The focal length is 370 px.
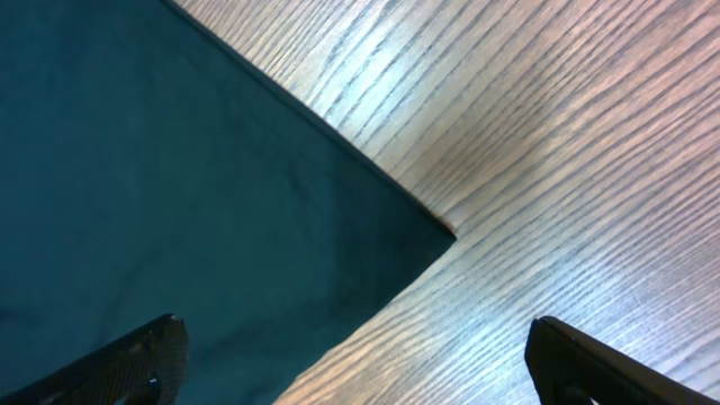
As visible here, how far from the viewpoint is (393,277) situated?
0.245 meters

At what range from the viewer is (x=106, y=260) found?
284 mm

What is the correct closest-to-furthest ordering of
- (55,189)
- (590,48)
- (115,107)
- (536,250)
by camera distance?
(590,48)
(536,250)
(115,107)
(55,189)

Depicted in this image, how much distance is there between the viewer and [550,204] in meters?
0.218

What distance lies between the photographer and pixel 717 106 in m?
0.192

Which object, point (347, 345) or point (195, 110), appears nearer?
point (195, 110)

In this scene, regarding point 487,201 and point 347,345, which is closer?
point 487,201

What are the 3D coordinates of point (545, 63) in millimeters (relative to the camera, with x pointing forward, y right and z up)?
(201, 105, 76)

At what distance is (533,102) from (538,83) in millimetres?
11

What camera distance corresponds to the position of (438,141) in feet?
0.724

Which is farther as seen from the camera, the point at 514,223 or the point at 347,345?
the point at 347,345

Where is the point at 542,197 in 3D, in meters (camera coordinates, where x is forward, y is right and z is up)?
(0.218, 0.111, 0.002)

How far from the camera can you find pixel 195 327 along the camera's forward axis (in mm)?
284

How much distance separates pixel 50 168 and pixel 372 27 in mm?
261

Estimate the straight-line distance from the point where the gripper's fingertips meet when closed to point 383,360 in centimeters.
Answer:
18.6

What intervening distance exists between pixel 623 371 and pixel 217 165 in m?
0.240

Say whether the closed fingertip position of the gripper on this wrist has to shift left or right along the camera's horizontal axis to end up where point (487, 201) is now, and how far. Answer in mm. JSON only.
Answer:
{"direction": "right", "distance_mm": 81}

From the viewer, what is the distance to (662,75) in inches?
7.61

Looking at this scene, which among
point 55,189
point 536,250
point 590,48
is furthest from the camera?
point 55,189

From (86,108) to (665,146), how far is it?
370 mm

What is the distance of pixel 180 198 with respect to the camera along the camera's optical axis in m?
0.260

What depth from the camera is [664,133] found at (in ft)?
0.653

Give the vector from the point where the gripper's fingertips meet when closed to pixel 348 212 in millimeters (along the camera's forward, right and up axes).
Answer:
(146, -5, 28)

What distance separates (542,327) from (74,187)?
32.1 centimetres

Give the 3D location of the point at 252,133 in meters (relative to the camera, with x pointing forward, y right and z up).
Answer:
(0.240, -0.068, 0.045)

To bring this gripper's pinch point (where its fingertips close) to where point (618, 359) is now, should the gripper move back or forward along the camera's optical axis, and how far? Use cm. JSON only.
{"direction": "back", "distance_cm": 2.7}

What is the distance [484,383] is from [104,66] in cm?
34.1
